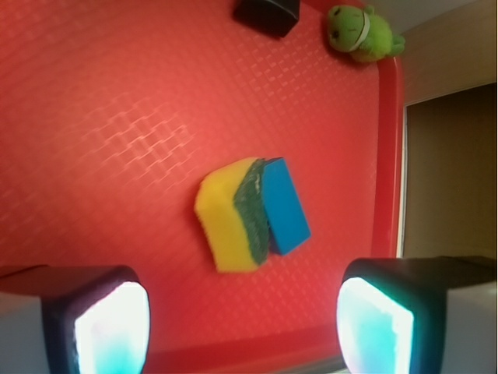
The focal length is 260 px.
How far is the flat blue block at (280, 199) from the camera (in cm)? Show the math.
True span ≈ 6.2 cm
Endpoints: (270, 161), (295, 248)
Span in the image = √((295 − 270)² + (248 − 161)²) = 91 px
Depth = focal length × true span ÷ span in the image = 260 × 6.2 ÷ 91 = 17.7 cm
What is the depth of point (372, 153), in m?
0.239
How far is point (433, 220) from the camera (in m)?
0.244
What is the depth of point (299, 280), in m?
0.199
